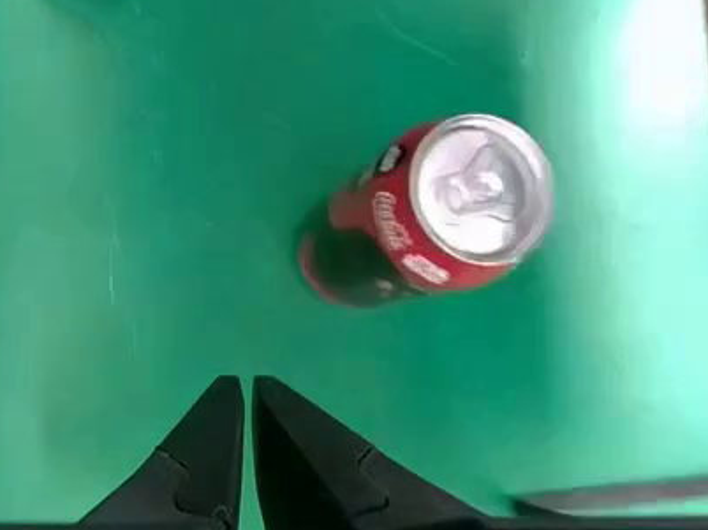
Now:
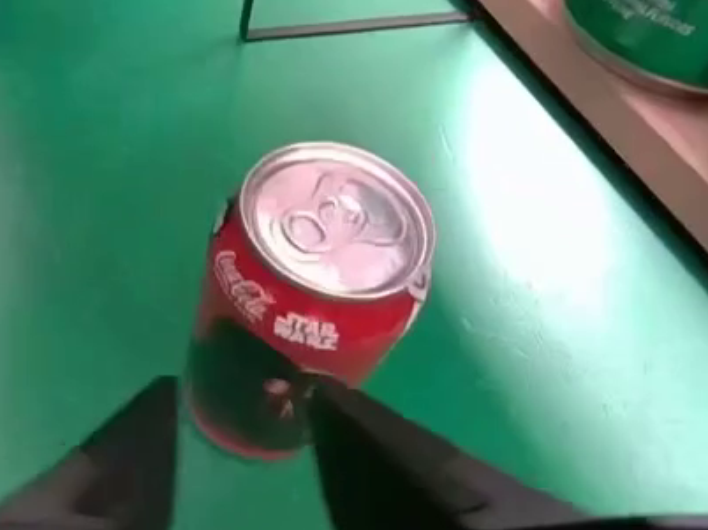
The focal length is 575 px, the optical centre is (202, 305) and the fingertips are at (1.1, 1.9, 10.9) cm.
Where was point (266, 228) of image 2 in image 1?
[425, 187]
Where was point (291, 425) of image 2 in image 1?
[378, 300]
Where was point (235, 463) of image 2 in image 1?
[320, 305]
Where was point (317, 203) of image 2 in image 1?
[470, 175]
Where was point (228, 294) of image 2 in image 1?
[376, 222]
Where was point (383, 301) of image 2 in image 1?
[487, 266]
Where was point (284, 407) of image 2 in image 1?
[382, 293]
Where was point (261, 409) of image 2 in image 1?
[364, 288]
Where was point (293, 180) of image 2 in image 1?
[460, 146]
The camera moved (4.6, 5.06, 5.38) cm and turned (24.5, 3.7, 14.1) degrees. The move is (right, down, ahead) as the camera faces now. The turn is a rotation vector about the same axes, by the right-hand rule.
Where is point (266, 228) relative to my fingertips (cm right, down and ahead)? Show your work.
In image 1: (425, 187)
Lens distortion: small
Without the rotation = (425, 187) rotated by (-24.5, -3.7, -14.1) degrees = (376, 389)
Disparity in y = 389 - 228 = 161 px
Pixels from centre = 389 - 305 = 84 px
Depth = (focal length * move down - pixels from centre * move ahead) / disparity = (575 * 5.06 - 84 * 5.38) / 161 = (2909.5 - 451.92) / 161 = 2457.58 / 161 = 15.3 cm
Right of the camera = (x - centre x) * depth / focal length = (266 - 202) * 15.3 / 575 = 1.7 cm
Down from the camera = (y - centre y) * depth / focal length = (228 - 305) * 15.3 / 575 = -2.0 cm
From the fingertips = (right, down, depth) - fingertips = (1.7, -2.0, 15.3) - (1.1, 1.9, 10.9) = (0.6, -3.9, 4.4) cm
Would the fingertips close on that exact spot? no
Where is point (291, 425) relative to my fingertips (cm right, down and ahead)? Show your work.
In image 1: (378, 300)
Lens distortion: small
Without the rotation = (378, 300) rotated by (-24.5, -3.7, -14.1) degrees = (374, 513)
Disparity in y = 513 - 425 = 88 px
Pixels from centre = 513 - 305 = 208 px
Depth = (focal length * move down - pixels from centre * move ahead) / disparity = (575 * 5.06 - 208 * 5.38) / 88 = (2909.5 - 1119.04) / 88 = 1790.46 / 88 = 20.3 cm
Right of the camera = (x - centre x) * depth / focal length = (291 - 202) * 20.3 / 575 = 3.1 cm
Down from the camera = (y - centre y) * depth / focal length = (425 - 305) * 20.3 / 575 = 4.2 cm
From the fingertips = (right, down, depth) - fingertips = (3.1, 4.2, 20.3) - (1.1, 1.9, 10.9) = (2.0, 2.3, 9.4) cm
Would the fingertips close on that exact spot? no
